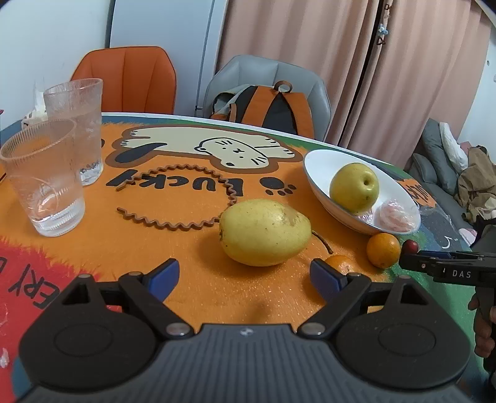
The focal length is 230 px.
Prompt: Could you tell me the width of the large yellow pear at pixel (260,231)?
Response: Around 5.6 centimetres

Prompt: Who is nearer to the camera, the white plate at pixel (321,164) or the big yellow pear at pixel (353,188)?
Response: The big yellow pear

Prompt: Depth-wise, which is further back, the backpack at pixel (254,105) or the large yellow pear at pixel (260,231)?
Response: The backpack

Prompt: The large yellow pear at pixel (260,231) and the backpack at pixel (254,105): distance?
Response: Around 64.7 centimetres

